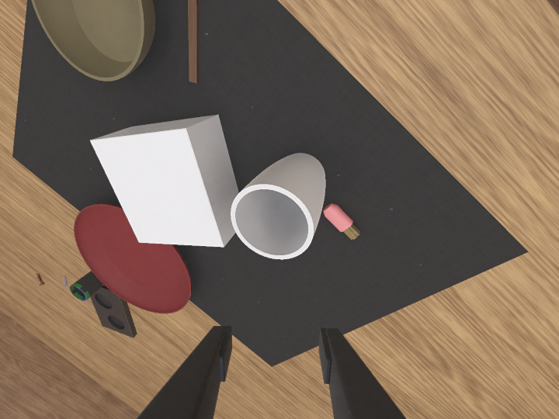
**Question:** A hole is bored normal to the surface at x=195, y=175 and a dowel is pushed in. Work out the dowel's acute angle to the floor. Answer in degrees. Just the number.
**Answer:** 89

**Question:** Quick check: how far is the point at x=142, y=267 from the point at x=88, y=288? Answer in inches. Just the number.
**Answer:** 4

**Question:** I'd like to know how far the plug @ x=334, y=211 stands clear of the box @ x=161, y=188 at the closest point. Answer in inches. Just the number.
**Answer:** 4

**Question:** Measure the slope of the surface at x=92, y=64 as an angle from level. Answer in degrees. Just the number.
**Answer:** 67

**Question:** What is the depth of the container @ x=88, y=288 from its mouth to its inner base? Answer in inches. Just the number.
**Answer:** 2

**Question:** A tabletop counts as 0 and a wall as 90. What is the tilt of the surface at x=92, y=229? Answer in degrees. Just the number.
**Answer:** 26

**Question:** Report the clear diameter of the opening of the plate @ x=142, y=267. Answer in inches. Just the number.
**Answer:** 8

